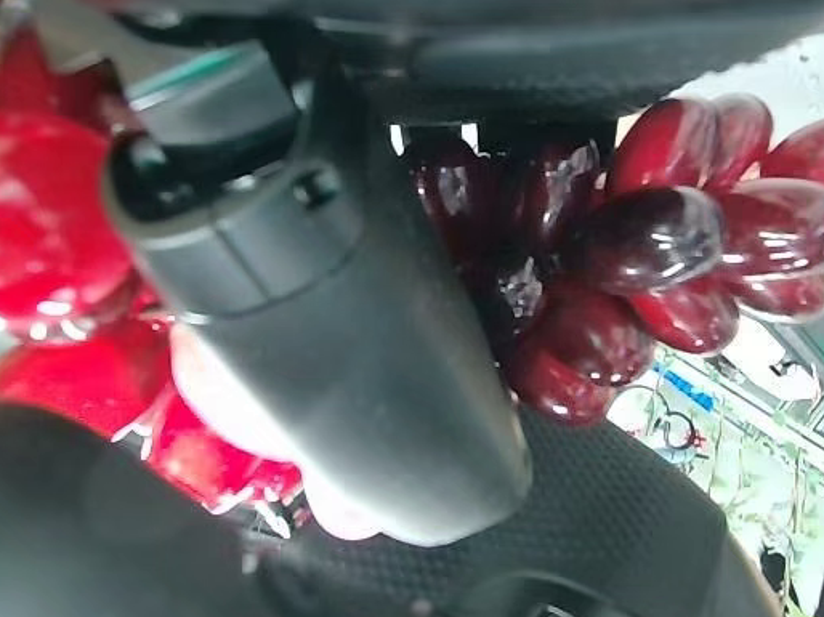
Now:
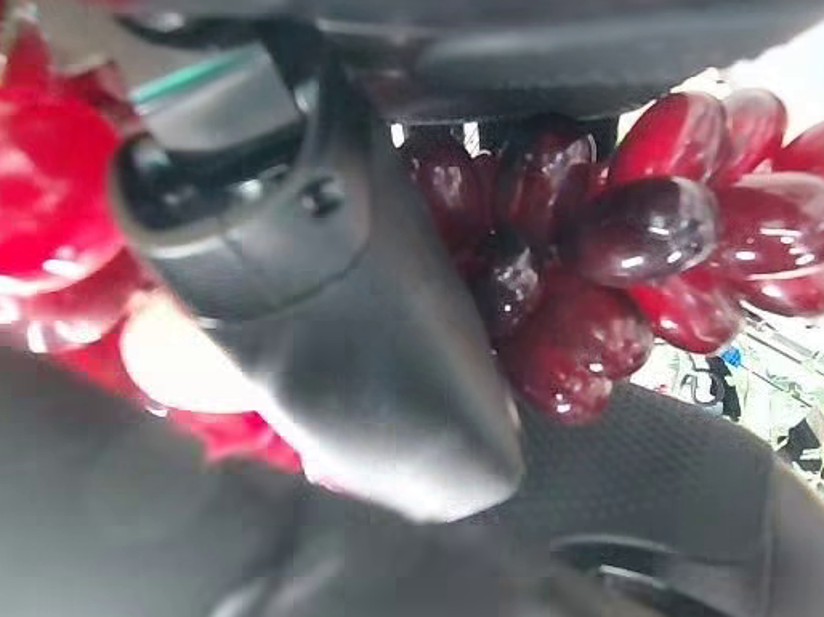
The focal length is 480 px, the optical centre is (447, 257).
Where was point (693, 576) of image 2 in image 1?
out of view
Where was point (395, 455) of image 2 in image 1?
moved
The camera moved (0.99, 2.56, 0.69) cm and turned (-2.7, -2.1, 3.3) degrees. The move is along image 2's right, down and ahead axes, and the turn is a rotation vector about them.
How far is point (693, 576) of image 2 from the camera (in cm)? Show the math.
Same point in image 1: out of view, so can't triangulate
Depth by eye ≈ 10.1 cm
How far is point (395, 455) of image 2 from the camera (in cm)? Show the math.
Same point in image 1: it moved, so can't triangulate
Depth by eye ≈ 7.1 cm
